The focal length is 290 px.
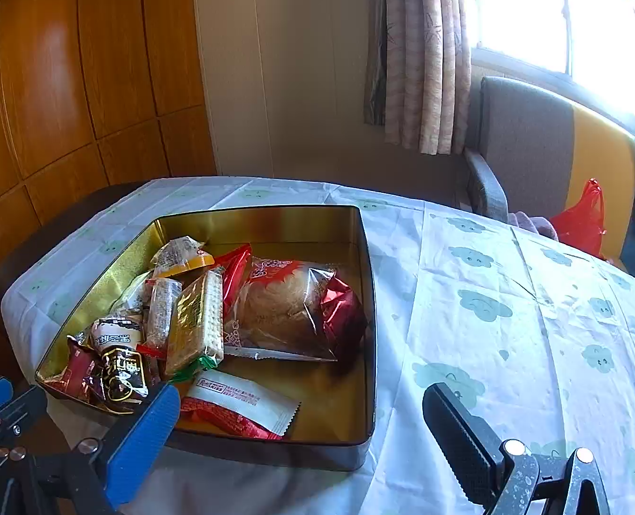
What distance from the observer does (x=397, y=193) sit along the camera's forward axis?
4.578ft

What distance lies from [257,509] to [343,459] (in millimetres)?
65

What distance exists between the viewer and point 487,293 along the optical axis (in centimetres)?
29.6

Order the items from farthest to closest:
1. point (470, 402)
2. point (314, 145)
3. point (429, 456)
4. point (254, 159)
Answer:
point (254, 159)
point (314, 145)
point (470, 402)
point (429, 456)

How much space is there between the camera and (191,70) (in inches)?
51.90

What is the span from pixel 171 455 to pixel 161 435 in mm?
116

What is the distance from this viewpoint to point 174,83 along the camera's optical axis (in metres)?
1.250

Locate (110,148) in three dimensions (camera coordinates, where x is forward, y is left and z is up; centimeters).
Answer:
(100.9, 91.3, 53.8)

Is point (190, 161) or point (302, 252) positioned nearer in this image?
point (302, 252)

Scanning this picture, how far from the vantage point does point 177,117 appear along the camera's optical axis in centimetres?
134.2

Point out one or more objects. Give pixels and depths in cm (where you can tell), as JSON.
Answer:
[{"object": "yellow cracker pack", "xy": [198, 320], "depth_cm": 19.6}, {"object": "gold-lined tin box", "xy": [364, 327]}, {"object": "red plastic bag", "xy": [583, 218]}, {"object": "large red-and-clear bun bag", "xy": [293, 306]}, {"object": "white-and-red packet", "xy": [236, 405], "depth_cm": 16.8}, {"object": "black-and-gold bar", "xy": [122, 365], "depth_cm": 17.7}]

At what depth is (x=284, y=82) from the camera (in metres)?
1.307

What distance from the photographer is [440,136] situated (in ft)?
3.163

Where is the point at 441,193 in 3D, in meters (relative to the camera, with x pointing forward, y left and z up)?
(1.299, -0.597, 0.322)

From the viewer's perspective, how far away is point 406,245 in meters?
0.368

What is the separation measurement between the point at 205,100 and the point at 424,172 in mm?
1315

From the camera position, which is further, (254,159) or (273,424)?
(254,159)

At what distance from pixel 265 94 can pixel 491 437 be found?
1652 millimetres
